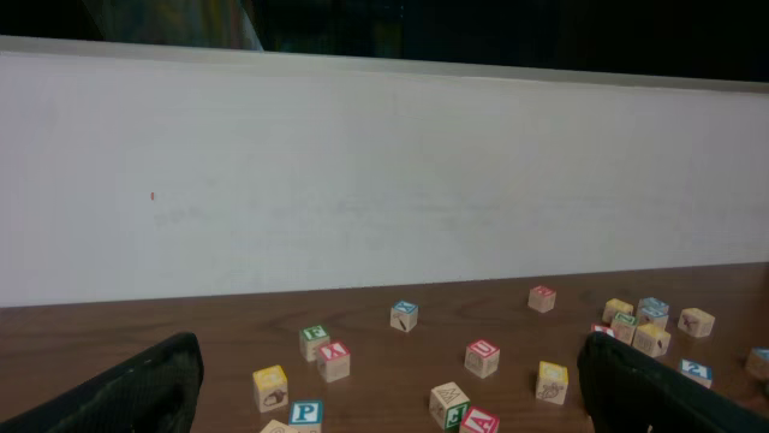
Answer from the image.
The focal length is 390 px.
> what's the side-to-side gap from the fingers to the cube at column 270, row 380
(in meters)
0.123 left
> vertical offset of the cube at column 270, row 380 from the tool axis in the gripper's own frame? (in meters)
0.264 down
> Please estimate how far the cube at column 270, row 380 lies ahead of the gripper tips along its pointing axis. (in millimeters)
222
